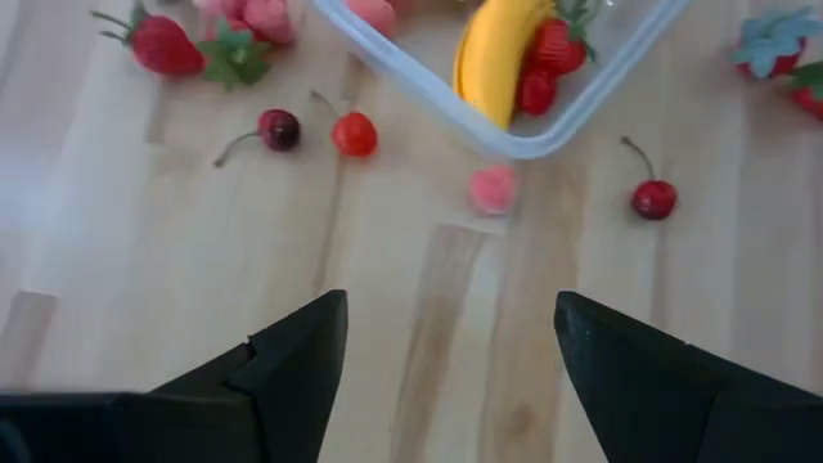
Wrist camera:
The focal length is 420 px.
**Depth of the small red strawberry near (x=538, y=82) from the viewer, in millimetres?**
227 mm.

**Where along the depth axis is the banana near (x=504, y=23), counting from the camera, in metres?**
0.221 m.

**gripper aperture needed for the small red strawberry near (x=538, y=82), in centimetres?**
2.1 cm.

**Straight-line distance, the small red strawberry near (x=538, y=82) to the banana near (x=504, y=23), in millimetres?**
36 mm.

